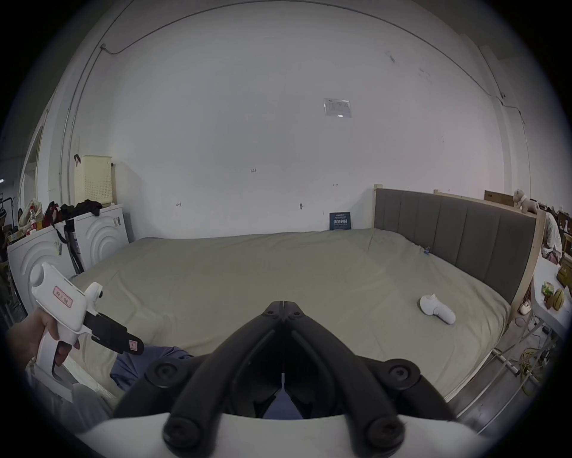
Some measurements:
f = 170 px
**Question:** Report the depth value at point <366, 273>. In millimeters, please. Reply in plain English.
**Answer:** The camera is separated from point <366, 273> by 578 mm.

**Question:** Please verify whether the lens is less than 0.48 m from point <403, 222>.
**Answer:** no

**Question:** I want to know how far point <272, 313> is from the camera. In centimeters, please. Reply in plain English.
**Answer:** Point <272, 313> lies at roughly 8.9 cm from the camera.

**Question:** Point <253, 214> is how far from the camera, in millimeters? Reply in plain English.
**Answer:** Relative to the camera, point <253, 214> sits at a depth of 1231 mm.

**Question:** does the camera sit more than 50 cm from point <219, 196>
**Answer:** yes

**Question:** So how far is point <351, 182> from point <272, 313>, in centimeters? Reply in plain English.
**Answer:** A straight line from point <351, 182> to point <272, 313> would be 130.4 cm long.

